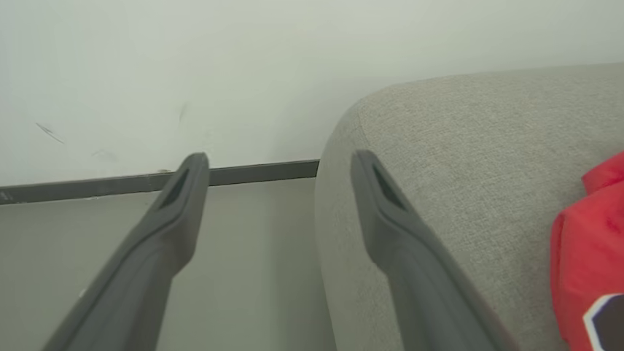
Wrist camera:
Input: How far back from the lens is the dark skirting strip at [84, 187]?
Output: ~70.0 cm
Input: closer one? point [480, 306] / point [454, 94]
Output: point [480, 306]
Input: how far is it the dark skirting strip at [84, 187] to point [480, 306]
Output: ~80.8 cm
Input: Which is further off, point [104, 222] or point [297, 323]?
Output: point [104, 222]
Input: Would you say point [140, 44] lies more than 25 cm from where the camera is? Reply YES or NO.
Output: YES
